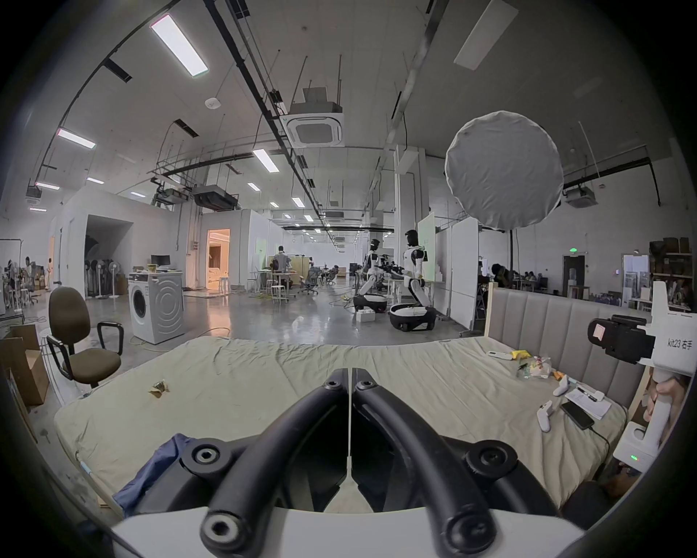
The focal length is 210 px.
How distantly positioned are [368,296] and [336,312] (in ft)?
2.53

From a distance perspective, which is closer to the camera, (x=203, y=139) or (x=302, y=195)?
(x=203, y=139)

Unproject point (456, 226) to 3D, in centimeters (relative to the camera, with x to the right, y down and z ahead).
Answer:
(192.0, -95.0, 328.4)

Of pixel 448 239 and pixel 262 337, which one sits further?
pixel 448 239

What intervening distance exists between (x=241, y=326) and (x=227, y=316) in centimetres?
83.0

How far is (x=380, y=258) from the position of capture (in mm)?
4234

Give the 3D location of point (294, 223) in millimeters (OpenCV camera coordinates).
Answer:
(-2147, -2226, 7858)

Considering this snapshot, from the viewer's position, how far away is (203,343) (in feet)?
3.29

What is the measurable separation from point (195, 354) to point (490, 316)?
1.83 meters

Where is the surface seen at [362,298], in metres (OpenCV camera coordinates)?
(0.281, 0.392, 4.260)

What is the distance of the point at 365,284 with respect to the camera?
4380mm

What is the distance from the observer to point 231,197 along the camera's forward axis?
629.2 cm

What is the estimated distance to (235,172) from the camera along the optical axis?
6406mm

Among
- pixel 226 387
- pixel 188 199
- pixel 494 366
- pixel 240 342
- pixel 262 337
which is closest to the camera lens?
pixel 226 387

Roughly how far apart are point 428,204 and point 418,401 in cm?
657.5

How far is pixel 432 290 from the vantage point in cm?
444.4

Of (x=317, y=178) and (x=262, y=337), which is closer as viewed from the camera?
(x=262, y=337)

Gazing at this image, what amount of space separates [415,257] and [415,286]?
1.539ft

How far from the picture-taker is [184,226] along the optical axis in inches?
227.10

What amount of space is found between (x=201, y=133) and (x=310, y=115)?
488.1cm

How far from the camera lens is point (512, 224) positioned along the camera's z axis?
113.8 centimetres

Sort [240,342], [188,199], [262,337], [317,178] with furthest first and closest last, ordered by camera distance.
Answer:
[317,178], [188,199], [262,337], [240,342]

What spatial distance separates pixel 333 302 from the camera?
5421mm
